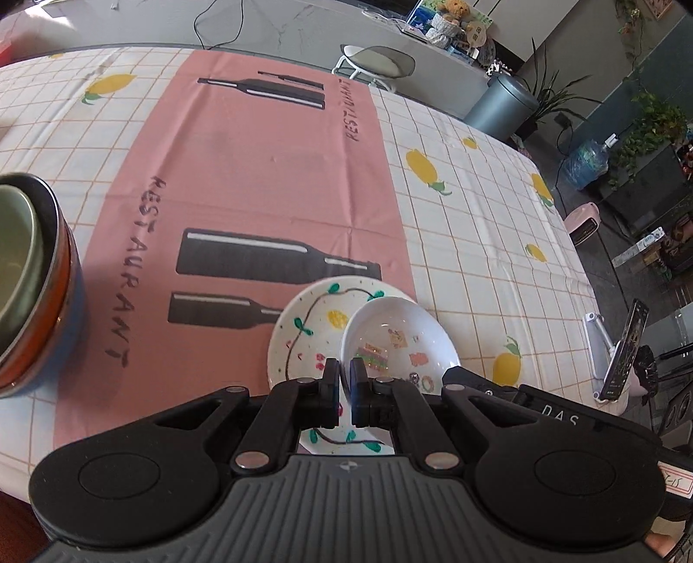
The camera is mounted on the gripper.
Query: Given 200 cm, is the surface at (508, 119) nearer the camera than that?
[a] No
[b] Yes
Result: b
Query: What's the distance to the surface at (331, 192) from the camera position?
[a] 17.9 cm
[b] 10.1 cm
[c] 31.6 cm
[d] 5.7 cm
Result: c
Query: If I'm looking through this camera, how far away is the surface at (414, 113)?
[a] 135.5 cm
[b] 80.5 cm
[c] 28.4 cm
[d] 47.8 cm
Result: d
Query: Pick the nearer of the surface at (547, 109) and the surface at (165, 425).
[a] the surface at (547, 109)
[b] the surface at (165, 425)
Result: b
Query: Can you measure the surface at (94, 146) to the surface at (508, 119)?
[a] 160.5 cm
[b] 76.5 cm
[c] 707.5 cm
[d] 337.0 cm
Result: a
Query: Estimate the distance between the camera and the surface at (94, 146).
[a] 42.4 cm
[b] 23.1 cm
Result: b
